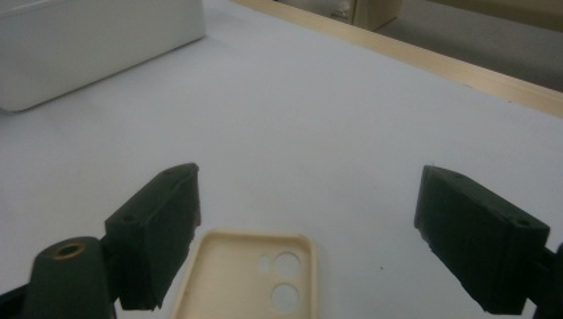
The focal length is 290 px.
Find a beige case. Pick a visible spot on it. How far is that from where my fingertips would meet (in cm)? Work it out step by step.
Where the fingertips would meet: at (303, 176), depth ≈ 11.2 cm
Beige case: at (251, 274), depth ≈ 18.6 cm
Ahead = object depth - fingertip depth = 18.6 - 11.2 = 7.4 cm
Right of the fingertips ≈ -2.8 cm
Down from the fingertips ≈ 6.8 cm
Straight-line distance = √(ahead² + right² + down²) = √(7.4² + (-2.8)² + 6.8²) = 10.4 cm
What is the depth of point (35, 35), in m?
0.282
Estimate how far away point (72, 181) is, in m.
0.247
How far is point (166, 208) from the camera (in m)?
0.074
